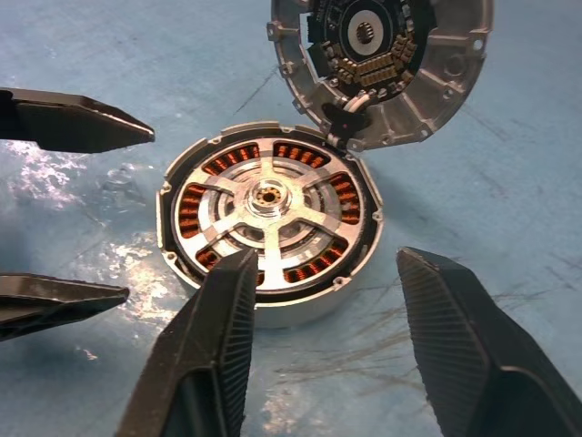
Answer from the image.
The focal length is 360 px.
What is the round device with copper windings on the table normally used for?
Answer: It's an electric motor, normally used to turn electrical power into rotation.
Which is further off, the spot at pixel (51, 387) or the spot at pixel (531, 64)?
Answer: The spot at pixel (531, 64)
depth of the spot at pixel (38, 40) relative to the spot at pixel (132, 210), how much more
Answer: 7.9 cm
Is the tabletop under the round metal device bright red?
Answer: No, it's blue-grey.
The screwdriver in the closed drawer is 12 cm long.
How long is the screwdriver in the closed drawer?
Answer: The screwdriver in the closed drawer is 12 cm long.
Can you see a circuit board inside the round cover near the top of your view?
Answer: Yes, a dark circuit board is visible inside the cover.
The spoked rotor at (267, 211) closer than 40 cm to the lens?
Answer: Yep
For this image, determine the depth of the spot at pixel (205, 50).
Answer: 27.1 cm
